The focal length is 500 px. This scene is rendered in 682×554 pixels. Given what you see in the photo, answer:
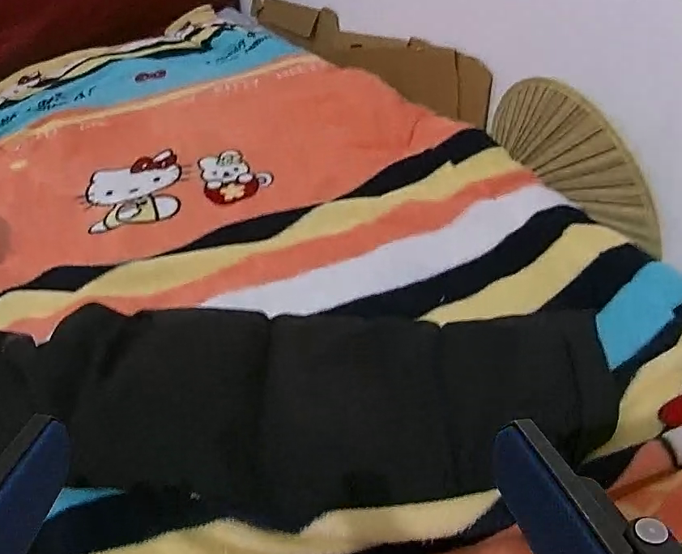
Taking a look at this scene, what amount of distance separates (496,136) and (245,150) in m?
0.35

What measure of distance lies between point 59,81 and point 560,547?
1.34 m

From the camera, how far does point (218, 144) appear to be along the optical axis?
0.71 meters

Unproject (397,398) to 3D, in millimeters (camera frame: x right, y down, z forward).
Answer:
(33, 69, 279)

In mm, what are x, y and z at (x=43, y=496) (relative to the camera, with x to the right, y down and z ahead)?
(-60, 46, 83)

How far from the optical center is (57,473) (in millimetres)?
90

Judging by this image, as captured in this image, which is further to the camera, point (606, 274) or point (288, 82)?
point (288, 82)

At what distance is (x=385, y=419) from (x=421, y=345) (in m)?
0.07

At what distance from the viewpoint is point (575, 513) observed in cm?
7.6

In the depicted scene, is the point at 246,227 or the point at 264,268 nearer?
the point at 264,268

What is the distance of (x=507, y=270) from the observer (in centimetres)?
41.2

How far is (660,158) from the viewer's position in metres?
0.43

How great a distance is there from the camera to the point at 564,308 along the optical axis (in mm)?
366

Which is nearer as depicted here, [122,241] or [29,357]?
[29,357]

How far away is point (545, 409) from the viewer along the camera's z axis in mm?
259

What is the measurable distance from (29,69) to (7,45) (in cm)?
11.9

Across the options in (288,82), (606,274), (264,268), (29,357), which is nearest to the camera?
(29,357)

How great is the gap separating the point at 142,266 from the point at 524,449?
1.395 ft

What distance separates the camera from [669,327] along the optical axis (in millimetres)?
321

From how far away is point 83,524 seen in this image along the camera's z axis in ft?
0.75

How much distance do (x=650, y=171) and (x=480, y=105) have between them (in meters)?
0.28

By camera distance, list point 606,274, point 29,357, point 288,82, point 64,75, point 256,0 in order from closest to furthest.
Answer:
point 29,357, point 606,274, point 288,82, point 64,75, point 256,0

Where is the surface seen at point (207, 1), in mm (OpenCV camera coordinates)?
(-405, -889, 1387)
